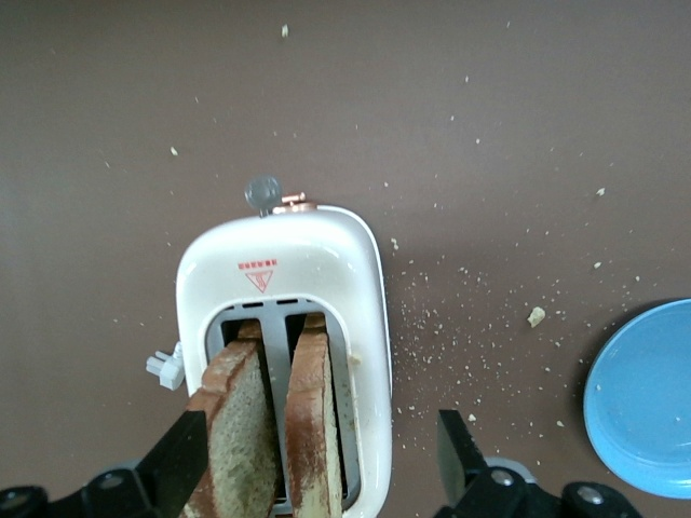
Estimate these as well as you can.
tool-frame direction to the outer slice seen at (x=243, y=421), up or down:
down
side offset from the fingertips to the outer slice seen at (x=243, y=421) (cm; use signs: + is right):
-5.0
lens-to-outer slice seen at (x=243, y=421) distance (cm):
23.8
